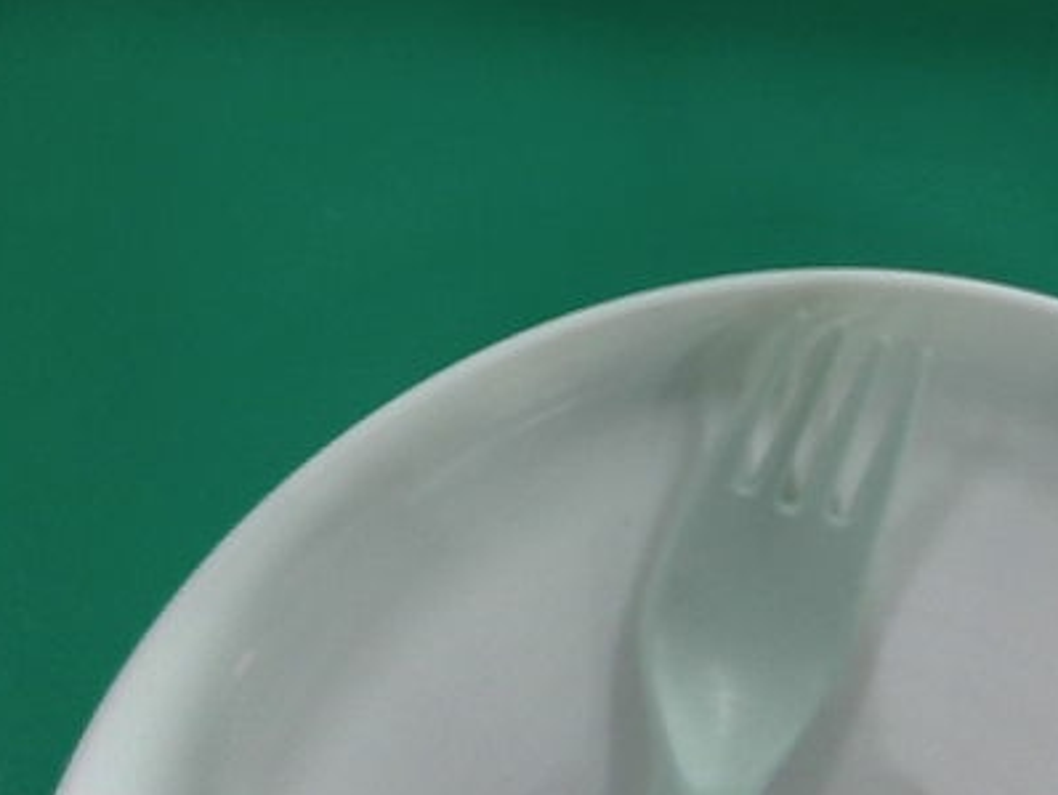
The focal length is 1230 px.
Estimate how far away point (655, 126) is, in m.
0.162
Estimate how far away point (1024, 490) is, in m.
0.154
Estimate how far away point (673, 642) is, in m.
0.152
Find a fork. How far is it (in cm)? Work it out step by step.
Location: (756, 588)
Opposite edges: (656, 570), (858, 628)
Apparent size = √((858 − 656)² + (628 − 570)²) = 210 px
Actual size ≈ 2.6 cm
Distance = focal length × actual size / apparent size = 1230 × 2.6 / 210 = 15.2 cm
